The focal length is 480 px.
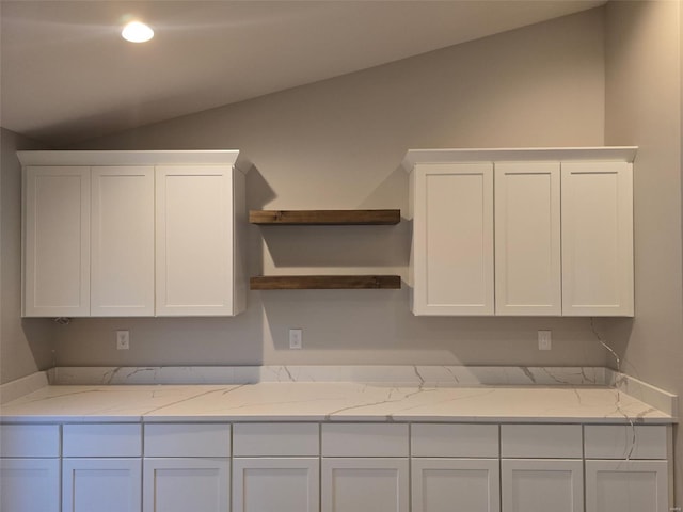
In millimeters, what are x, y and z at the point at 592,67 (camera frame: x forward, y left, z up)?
(2703, -1419, 1063)

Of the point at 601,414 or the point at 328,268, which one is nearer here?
the point at 601,414

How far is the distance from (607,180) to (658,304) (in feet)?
2.12

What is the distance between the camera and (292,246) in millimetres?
2775

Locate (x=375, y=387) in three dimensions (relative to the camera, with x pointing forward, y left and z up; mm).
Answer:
(2648, -186, -729)

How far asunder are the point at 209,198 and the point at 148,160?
0.37 metres

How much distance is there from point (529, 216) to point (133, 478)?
2265mm

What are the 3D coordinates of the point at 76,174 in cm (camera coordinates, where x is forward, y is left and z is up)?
(250, 139, 43)

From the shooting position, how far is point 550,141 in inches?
107

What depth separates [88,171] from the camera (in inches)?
98.5

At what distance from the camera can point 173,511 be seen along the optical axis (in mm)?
2191

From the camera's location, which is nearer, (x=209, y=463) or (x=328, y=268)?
(x=209, y=463)

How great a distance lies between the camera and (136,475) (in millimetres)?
2184

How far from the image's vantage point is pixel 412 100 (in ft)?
9.08

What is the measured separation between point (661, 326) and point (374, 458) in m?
1.44

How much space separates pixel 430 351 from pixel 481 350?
0.95ft

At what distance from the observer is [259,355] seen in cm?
278

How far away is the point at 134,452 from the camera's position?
7.16 ft

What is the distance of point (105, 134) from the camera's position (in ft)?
9.11

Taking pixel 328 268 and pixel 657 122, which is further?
pixel 328 268

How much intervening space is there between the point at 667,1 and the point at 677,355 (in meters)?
1.56
